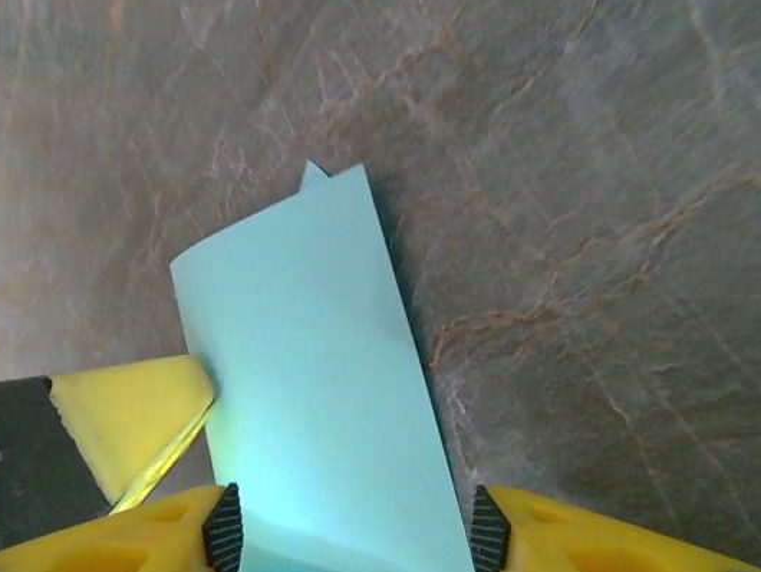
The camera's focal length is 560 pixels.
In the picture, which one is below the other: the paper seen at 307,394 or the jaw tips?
The jaw tips.
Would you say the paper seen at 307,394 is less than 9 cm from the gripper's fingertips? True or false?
True.
